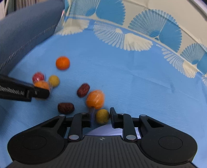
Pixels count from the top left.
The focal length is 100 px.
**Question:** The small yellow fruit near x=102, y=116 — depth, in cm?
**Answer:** About 13.2 cm.

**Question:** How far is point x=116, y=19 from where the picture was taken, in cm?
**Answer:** About 34.9 cm.

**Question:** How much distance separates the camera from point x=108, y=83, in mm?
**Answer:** About 227 mm.

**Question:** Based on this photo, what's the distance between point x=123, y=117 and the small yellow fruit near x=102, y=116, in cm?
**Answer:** About 4.9 cm.

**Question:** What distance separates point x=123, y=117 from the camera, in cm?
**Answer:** About 9.0 cm.

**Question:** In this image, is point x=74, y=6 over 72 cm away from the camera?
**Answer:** No.

